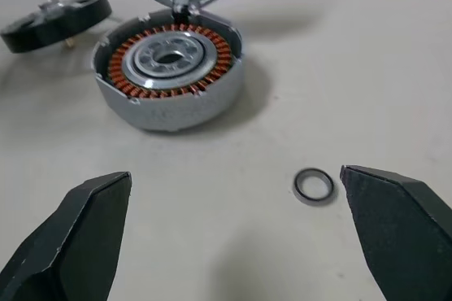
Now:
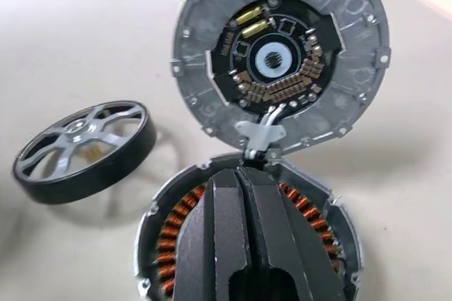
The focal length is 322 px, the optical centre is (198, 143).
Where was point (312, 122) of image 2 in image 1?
out of view
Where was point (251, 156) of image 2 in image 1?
[178, 10]
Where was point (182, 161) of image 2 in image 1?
hidden
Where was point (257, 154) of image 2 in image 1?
[182, 9]
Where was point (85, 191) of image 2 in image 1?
[57, 37]
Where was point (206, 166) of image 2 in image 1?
[146, 19]
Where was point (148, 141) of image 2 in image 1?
[104, 10]
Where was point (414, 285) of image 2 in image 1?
[290, 86]
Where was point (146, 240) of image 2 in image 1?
[102, 60]
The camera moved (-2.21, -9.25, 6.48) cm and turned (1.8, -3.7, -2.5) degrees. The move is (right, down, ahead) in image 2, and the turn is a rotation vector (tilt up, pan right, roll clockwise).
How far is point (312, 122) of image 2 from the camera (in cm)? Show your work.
In image 1: out of view, so can't triangulate
Depth ≈ 14.8 cm
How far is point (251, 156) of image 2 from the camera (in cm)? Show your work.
In image 1: (178, 10)
Lens distortion: small
Without the rotation = (178, 10) rotated by (-1.8, 3.7, 2.5) degrees = (204, 22)
Disparity in y = 22 - 156 = -134 px
Pixels from centre = 22 - 143 = -121 px
Depth = (focal length * move down - pixels from centre * move ahead) / disparity = (322 * (-9.25) - (-121) * 6.48) / (-134) = (-2978.5 - (-784.08)) / (-134) = -2194.42 / (-134) = 16.4 cm
